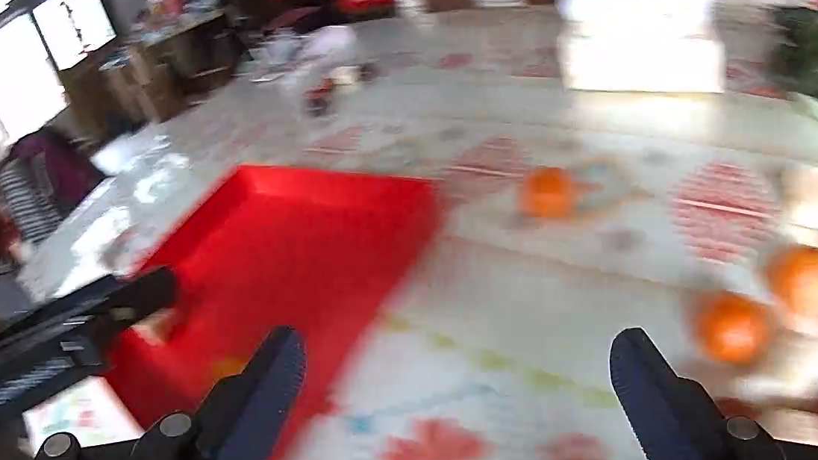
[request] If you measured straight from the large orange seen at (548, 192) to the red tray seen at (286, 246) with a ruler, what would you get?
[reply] ~20.1 cm
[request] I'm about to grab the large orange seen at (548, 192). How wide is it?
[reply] ~3.5 cm
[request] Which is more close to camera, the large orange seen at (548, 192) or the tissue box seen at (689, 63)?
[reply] the large orange
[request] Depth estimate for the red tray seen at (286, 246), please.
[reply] ~33.9 cm
